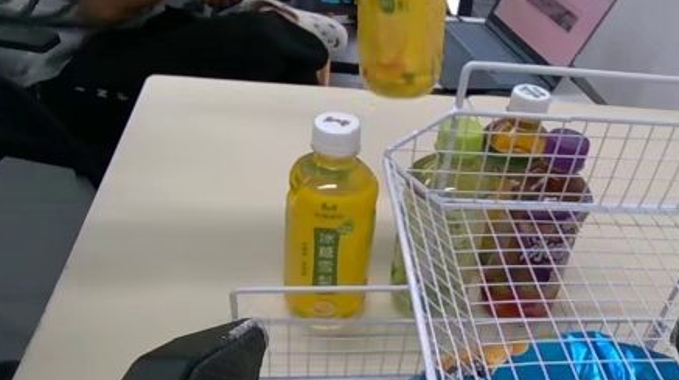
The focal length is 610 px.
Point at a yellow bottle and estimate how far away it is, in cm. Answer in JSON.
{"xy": [334, 188], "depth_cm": 36.8}
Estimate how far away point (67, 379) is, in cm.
36.7
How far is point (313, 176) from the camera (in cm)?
36.9
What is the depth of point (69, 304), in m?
0.413
